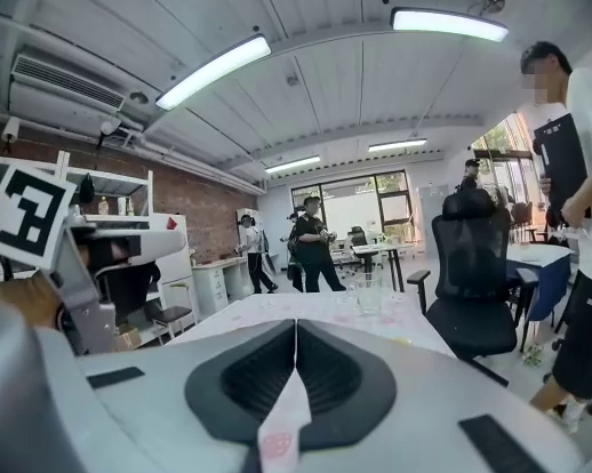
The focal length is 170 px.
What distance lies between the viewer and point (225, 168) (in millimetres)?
3636

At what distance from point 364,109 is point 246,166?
9.438ft

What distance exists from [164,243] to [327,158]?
4549 mm

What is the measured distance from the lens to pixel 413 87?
175.5 cm

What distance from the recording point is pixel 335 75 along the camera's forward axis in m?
1.66

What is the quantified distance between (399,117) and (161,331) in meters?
4.90

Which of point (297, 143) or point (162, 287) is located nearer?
point (162, 287)

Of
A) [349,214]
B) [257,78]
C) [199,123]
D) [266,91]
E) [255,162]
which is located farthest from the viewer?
[349,214]

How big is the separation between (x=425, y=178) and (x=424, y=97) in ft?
8.41

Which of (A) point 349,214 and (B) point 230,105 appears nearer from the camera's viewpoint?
(B) point 230,105

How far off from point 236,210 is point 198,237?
4.830 feet

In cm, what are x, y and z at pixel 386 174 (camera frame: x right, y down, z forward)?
(246.1, -168.0, 420.8)

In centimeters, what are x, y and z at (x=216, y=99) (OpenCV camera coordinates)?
(-104.9, -179.6, 179.7)

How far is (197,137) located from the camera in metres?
2.50

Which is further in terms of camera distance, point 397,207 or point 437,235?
point 397,207

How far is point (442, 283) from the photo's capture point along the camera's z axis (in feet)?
3.00

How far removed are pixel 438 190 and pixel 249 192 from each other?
5.21 m

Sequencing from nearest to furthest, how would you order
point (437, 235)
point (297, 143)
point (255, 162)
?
point (437, 235) < point (297, 143) < point (255, 162)

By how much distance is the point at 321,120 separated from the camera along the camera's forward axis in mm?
2632

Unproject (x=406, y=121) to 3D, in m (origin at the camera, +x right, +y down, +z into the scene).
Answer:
(2.125, -2.203, 2.616)

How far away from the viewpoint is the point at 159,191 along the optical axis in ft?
7.70

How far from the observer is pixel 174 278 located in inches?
75.33

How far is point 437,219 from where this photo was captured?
965 millimetres
